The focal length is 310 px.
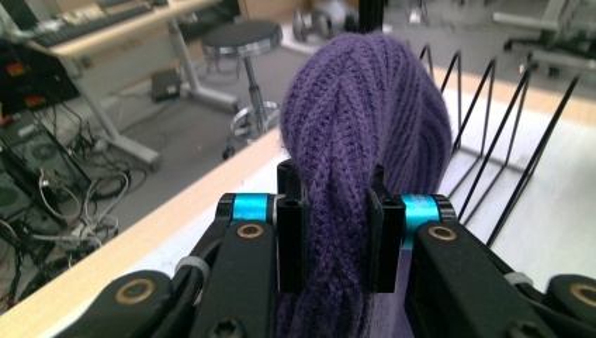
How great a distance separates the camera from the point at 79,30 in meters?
1.168

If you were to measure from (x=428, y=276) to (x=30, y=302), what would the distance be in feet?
1.584

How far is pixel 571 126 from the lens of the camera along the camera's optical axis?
0.456m

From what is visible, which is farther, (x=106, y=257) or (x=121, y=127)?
(x=121, y=127)

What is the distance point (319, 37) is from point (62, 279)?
240.7 cm

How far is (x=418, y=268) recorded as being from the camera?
0.237 ft

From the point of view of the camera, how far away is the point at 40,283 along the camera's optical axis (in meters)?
1.099

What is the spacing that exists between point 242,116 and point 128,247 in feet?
3.991

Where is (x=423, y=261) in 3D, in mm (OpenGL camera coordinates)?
(28, -21, -69)

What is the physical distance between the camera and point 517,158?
423 millimetres

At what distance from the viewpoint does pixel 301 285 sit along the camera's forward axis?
0.082 m

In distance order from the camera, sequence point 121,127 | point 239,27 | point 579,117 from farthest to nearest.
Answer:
1. point 121,127
2. point 239,27
3. point 579,117

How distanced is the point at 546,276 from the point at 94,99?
1808mm

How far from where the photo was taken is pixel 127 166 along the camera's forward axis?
5.194ft

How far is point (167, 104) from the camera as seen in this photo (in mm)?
2030

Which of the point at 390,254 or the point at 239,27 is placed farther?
the point at 239,27

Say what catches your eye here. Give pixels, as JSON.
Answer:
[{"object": "beanie", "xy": [359, 120]}]

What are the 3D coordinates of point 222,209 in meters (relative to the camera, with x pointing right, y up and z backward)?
(-0.021, -0.011, -0.085)
